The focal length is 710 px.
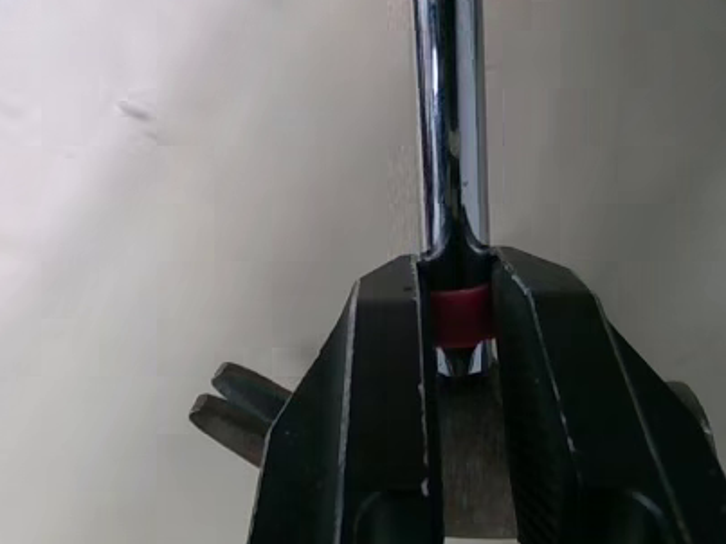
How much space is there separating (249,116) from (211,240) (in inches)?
0.84

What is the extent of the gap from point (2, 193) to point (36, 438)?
0.042 meters

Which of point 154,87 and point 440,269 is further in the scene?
point 154,87

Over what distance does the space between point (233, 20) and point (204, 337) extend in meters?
0.052

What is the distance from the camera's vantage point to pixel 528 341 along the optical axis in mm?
75

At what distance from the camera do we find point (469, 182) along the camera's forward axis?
0.299 ft

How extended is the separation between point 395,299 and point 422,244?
0.027 metres

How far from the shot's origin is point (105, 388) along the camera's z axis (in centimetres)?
12.1

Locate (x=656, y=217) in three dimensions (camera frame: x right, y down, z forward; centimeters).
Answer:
(4.6, -0.9, 10.9)

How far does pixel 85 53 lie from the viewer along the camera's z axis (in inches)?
4.51

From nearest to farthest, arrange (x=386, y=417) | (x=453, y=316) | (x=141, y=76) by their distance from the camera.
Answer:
(x=386, y=417) < (x=453, y=316) < (x=141, y=76)

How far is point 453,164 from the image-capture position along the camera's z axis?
3.56 inches

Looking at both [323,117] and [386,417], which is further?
[323,117]

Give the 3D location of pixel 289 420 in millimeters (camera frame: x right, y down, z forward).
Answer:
(-7, 14, 69)

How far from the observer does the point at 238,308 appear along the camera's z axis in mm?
117

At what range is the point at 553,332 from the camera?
0.072m

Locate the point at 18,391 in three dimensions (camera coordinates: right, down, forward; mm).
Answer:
(-59, 21, 123)

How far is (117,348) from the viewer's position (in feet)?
0.396

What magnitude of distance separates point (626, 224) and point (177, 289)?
0.073 metres

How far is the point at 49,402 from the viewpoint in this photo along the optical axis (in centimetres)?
12.3

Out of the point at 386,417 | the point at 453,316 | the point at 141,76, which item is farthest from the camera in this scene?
the point at 141,76

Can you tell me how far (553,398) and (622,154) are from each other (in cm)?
5.6
